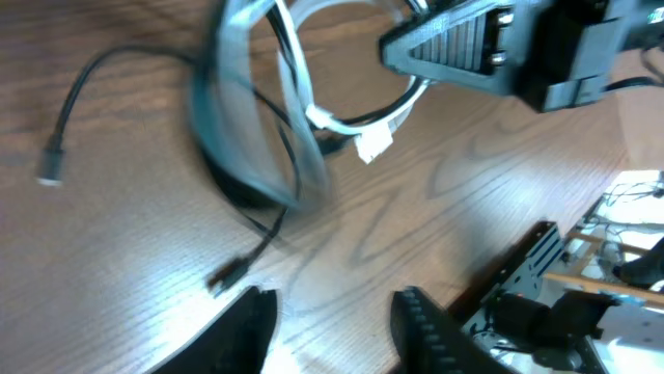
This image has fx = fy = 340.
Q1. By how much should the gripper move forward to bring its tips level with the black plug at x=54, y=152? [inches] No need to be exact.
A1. Roughly 7 in

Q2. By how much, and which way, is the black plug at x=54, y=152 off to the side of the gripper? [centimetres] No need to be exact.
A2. Left 21 cm

